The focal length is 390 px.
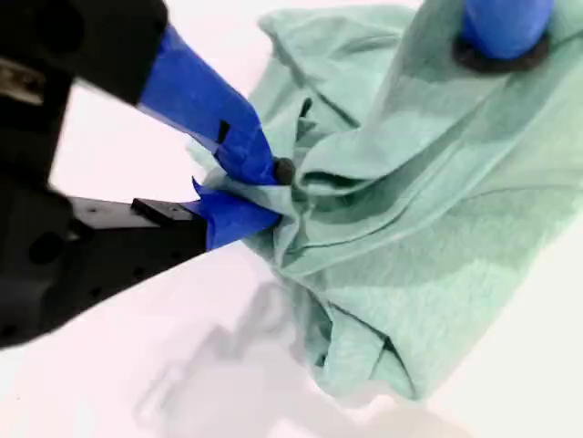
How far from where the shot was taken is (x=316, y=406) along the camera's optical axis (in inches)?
7.15

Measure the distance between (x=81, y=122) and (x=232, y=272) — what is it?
231 mm

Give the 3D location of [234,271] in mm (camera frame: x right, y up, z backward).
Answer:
(-45, -38, -226)

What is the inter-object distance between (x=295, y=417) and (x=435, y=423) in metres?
0.064

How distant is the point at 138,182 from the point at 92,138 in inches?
3.29

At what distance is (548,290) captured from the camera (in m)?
0.152

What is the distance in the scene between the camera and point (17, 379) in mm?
286

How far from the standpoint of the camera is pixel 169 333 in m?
0.234

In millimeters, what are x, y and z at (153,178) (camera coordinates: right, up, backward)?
(-112, 26, -280)

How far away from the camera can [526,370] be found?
0.149 metres

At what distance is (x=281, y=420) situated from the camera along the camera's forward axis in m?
0.188

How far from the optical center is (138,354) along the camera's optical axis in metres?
0.240

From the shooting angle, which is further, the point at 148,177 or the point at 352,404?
the point at 148,177

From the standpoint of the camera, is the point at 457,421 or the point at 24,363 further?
the point at 24,363

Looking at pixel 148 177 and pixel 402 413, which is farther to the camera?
pixel 148 177

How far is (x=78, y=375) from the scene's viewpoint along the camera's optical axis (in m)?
0.258

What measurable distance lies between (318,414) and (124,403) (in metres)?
0.127

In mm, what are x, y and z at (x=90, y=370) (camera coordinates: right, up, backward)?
(-140, -111, -255)

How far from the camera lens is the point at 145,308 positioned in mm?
250

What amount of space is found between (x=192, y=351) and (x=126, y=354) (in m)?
0.053

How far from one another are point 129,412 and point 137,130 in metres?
0.211
